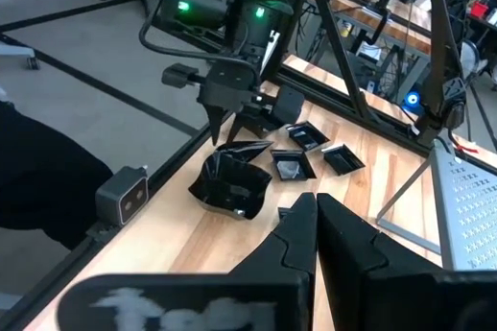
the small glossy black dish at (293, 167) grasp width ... 57 millimeters
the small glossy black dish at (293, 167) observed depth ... 492 millimeters
